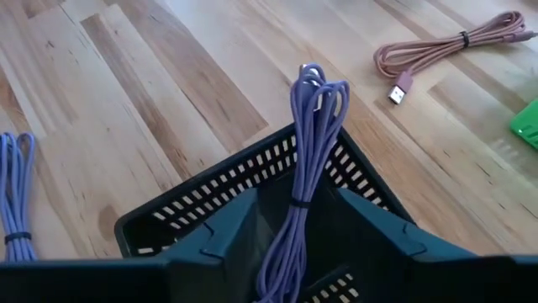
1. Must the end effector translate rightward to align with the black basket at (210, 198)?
no
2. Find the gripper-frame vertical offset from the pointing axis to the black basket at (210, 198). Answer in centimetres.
down: 4.3
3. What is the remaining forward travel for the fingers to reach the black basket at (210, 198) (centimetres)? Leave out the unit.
7.3
